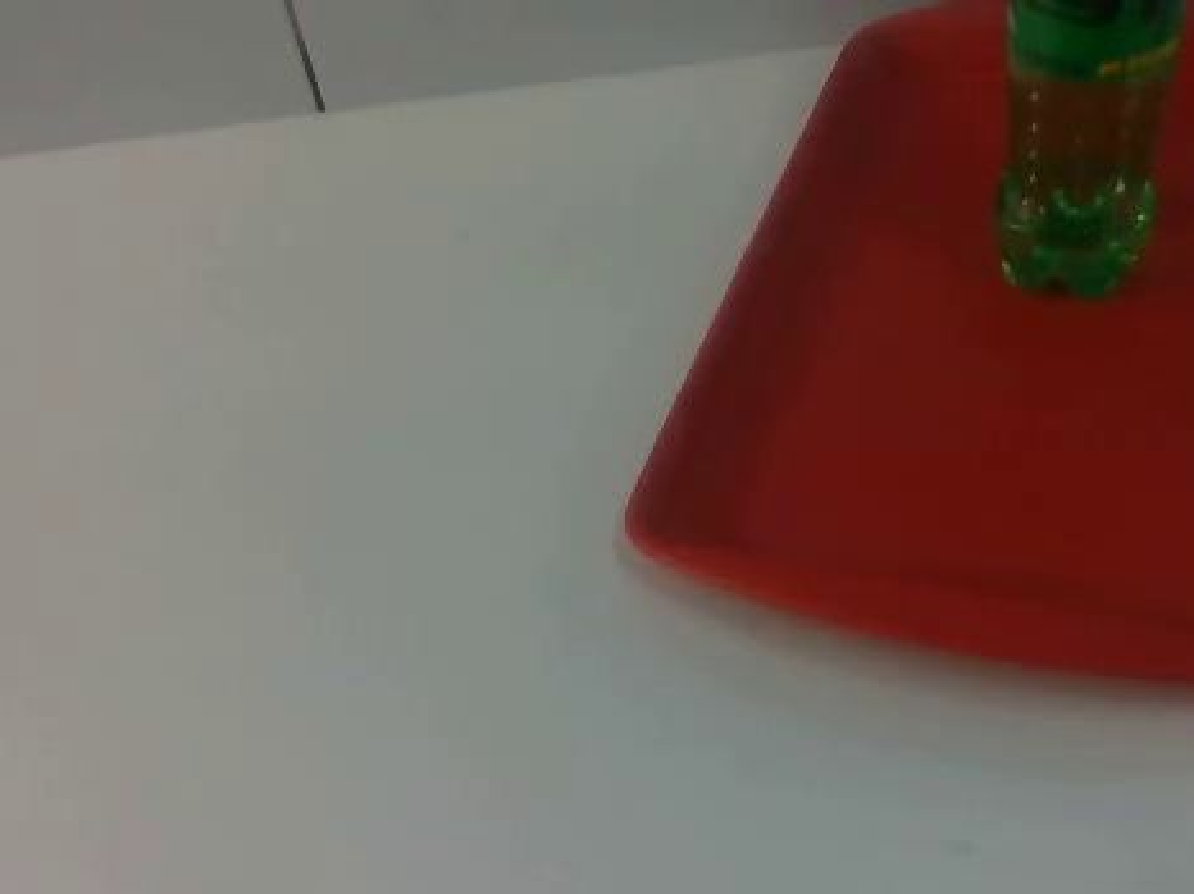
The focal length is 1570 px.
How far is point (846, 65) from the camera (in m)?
0.692
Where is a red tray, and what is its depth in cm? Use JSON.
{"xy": [1154, 485], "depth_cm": 54.3}
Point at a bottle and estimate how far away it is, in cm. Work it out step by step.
Pixel: (1092, 62)
Edge pixels: (1009, 140), (1155, 150)
Apparent size = √((1155 − 1009)² + (150 − 140)²) = 146 px
Real size ≈ 5.2 cm
Distance = focal length × real size / apparent size = 1570 × 5.2 / 146 = 55.9 cm
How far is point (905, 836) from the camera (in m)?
0.460
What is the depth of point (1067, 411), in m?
0.569
